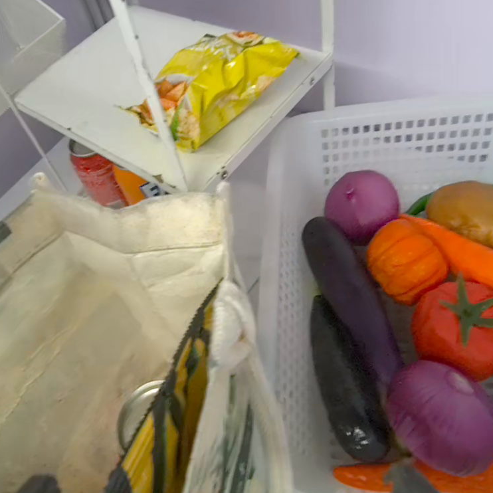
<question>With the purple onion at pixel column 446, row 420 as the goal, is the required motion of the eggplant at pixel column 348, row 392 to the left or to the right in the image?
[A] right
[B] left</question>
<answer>[A]</answer>
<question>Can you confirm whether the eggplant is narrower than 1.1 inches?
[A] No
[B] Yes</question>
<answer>[A]</answer>
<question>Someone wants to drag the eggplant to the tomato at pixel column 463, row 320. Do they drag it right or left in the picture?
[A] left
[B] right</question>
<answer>[B]</answer>
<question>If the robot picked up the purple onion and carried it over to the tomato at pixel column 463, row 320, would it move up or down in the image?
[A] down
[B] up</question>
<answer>[B]</answer>
